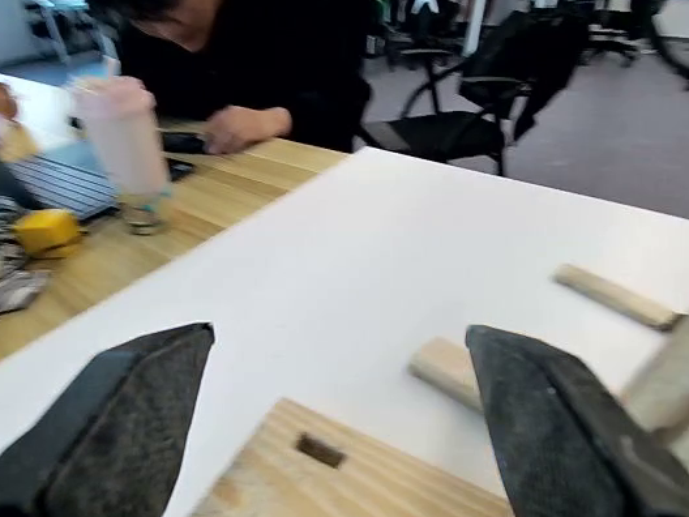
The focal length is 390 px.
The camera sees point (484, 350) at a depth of 9.0 cm.
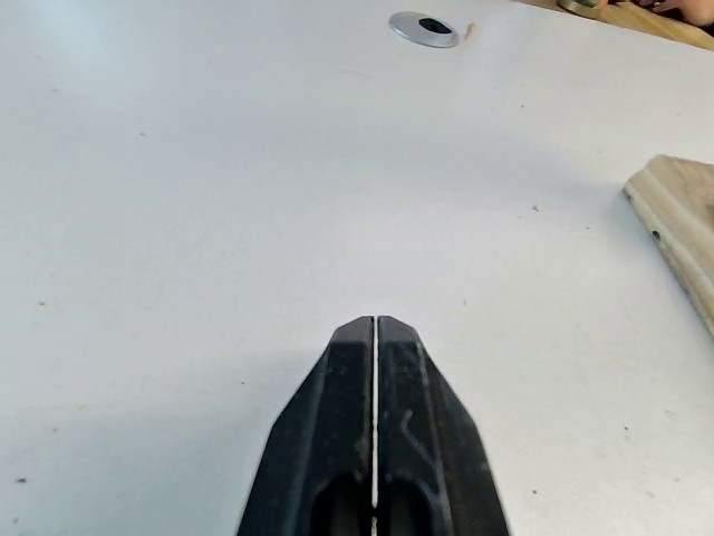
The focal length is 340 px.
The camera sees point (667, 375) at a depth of 13.7 cm.
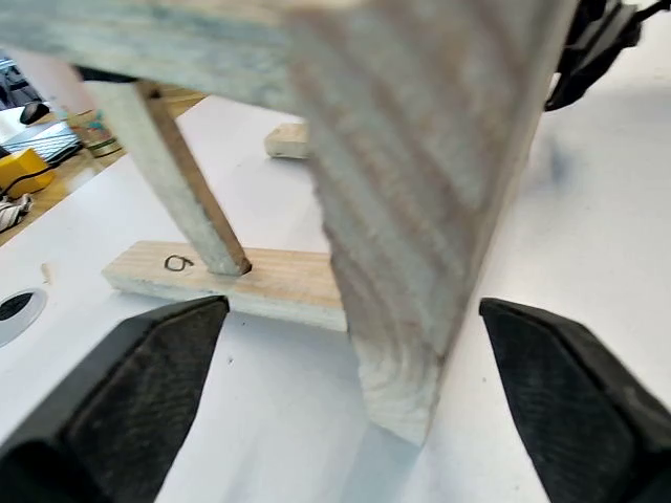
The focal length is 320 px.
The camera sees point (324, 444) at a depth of 13.9 cm.
